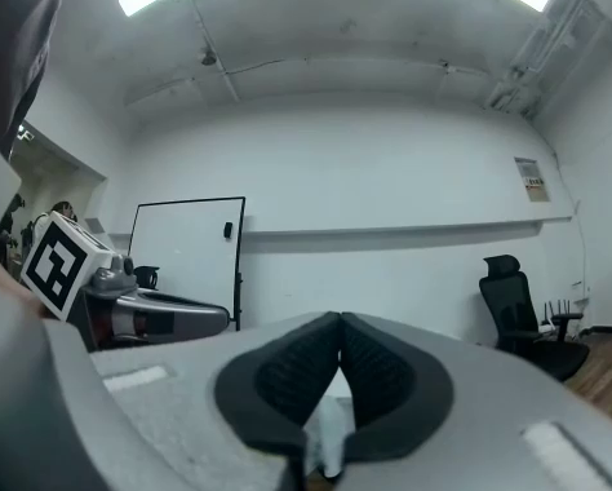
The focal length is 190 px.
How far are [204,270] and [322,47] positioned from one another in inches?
88.44

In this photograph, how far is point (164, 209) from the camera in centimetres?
161.9

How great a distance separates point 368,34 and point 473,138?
1.579 m

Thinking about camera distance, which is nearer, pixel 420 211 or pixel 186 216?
pixel 420 211

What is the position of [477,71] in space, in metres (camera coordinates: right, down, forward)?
(1.757, -1.814, 1.062)

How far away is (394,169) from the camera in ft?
4.983

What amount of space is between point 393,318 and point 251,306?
3.854 feet

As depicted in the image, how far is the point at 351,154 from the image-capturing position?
5.276 feet

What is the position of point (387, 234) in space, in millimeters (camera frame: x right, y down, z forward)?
(708, -84, 1592)

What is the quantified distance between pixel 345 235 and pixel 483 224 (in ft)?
4.232

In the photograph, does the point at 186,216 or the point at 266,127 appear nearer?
the point at 186,216

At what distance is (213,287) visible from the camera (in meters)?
1.417

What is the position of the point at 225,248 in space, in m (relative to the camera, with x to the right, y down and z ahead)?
(-0.603, 0.033, 1.455)

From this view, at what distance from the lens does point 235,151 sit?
1808 millimetres

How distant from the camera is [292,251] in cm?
169.4

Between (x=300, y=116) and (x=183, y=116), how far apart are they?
5.328 feet

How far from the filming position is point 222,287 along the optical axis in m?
1.407

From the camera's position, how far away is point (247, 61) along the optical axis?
1451 mm

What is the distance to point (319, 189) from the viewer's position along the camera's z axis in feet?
5.219

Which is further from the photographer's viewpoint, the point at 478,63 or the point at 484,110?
the point at 484,110

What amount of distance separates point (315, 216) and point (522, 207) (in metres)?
2.121
